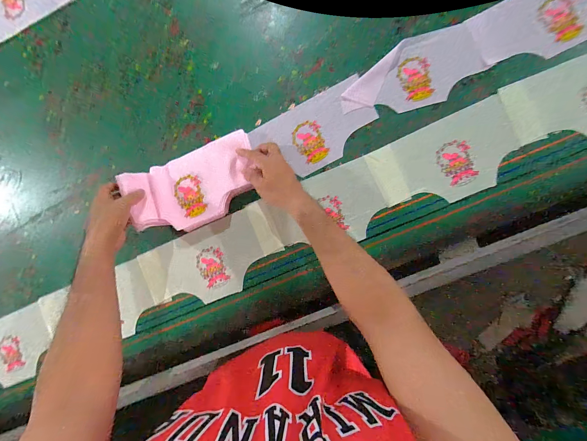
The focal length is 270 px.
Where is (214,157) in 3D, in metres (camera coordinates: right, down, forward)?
(-0.160, -0.126, 0.551)

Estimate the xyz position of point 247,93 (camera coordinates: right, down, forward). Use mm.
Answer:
(-94, -263, 565)

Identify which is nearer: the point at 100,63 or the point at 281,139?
the point at 281,139

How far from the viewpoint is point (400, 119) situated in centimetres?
52.4

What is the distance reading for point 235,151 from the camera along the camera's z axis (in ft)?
1.784

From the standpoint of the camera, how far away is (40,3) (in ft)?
2.070

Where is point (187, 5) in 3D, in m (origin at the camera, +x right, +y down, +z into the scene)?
(-0.227, -0.460, 0.586)

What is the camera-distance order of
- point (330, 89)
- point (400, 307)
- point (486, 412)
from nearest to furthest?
point (486, 412), point (400, 307), point (330, 89)

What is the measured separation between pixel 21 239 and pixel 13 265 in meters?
0.072

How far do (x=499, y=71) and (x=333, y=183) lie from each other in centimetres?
35.9

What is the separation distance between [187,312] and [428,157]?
1.900ft

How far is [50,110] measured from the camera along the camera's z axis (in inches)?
24.49

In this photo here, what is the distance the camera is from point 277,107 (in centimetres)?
55.7

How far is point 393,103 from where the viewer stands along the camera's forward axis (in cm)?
52.4

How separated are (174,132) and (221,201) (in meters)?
0.197

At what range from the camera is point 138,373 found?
58.1cm

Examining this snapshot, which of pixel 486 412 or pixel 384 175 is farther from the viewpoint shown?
pixel 384 175

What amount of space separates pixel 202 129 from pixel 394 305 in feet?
1.655

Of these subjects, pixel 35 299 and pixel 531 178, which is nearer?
pixel 531 178

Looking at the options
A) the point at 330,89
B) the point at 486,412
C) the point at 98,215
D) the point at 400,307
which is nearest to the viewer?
the point at 486,412

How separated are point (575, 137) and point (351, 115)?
1.271 ft

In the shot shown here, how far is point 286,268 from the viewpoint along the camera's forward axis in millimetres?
560

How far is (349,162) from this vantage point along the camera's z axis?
536mm
